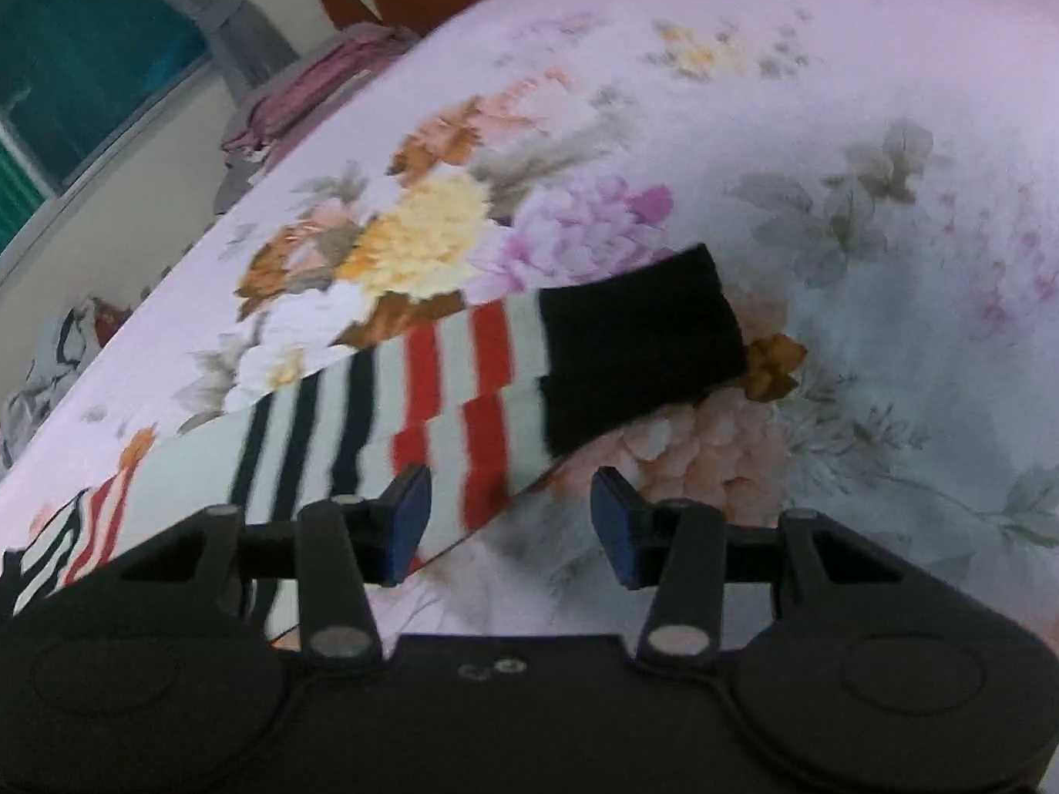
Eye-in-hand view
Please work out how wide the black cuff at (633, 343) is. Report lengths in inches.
3.0 in

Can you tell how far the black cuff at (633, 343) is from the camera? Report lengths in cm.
20.9 cm

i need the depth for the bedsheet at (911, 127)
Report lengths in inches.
8.4 in

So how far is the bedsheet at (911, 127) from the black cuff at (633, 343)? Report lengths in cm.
17.9 cm

